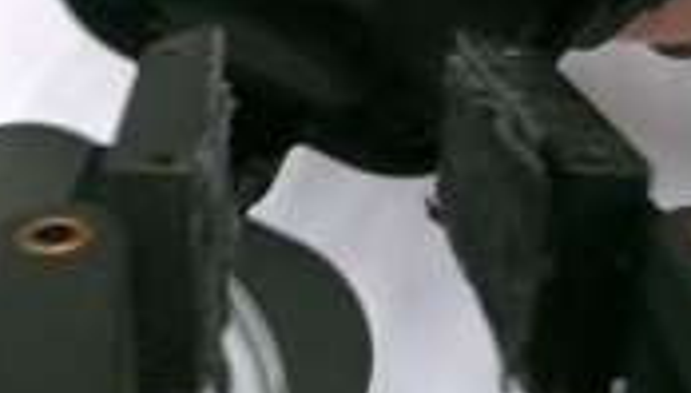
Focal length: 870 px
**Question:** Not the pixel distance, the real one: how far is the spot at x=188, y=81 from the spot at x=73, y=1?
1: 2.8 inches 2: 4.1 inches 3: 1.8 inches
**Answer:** 3

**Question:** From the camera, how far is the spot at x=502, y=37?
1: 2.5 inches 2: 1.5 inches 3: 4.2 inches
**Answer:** 3

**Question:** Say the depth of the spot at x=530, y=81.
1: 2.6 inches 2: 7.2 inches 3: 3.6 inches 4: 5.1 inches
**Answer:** 3

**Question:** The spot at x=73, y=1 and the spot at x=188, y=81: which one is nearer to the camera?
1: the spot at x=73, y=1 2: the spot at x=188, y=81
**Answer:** 2

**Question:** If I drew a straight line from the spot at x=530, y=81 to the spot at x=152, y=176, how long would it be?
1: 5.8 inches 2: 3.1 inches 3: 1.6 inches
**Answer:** 3

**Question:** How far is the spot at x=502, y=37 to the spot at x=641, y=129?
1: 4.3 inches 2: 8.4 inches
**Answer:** 2

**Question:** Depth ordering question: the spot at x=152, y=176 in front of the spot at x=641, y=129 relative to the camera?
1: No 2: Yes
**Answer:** 2

